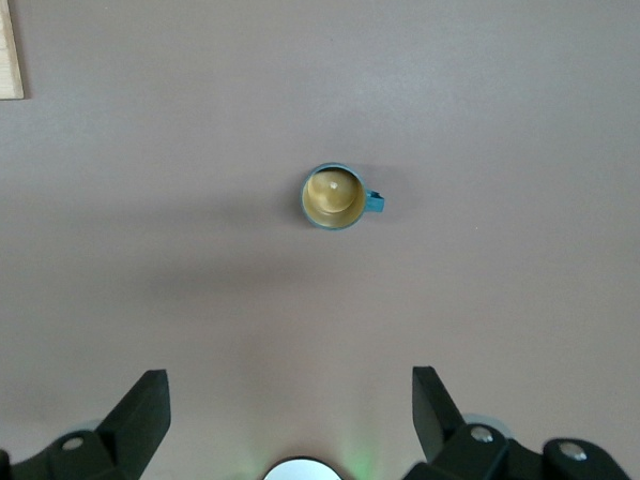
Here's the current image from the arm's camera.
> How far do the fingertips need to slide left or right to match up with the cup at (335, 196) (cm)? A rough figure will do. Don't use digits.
Four centimetres right
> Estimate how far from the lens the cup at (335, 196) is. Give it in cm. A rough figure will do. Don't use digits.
Sixty centimetres
